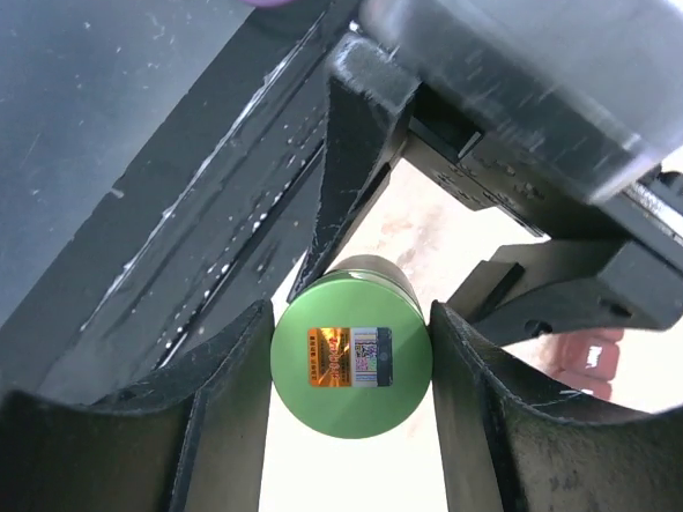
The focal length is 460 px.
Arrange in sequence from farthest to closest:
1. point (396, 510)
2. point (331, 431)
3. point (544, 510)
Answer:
point (396, 510)
point (331, 431)
point (544, 510)

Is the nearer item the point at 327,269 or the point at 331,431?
the point at 331,431

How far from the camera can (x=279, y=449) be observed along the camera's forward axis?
1.119 ft

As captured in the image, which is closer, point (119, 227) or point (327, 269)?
point (327, 269)

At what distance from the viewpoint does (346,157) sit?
0.439 feet

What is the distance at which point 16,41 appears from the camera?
1.219 feet

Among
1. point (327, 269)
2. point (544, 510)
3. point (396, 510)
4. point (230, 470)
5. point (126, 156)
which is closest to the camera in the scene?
point (544, 510)

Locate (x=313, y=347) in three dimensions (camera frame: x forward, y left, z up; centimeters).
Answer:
(13.7, 0.8, -2.7)

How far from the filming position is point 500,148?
0.109 meters

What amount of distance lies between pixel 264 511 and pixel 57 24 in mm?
415

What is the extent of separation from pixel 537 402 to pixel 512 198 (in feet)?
0.268

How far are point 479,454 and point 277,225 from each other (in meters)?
0.287

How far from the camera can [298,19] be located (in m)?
0.369

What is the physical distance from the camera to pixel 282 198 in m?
0.360

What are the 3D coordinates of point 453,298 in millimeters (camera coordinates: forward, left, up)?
(187, -47, -18)

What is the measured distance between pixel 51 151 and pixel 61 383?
179mm

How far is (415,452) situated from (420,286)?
125mm

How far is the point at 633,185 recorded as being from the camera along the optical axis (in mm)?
103

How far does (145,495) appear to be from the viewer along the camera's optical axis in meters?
0.062

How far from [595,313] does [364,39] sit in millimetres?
88

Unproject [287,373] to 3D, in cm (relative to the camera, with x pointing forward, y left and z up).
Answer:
(13.8, 1.6, -3.6)

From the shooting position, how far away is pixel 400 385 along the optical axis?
136 mm

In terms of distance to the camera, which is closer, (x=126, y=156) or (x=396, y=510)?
(x=396, y=510)
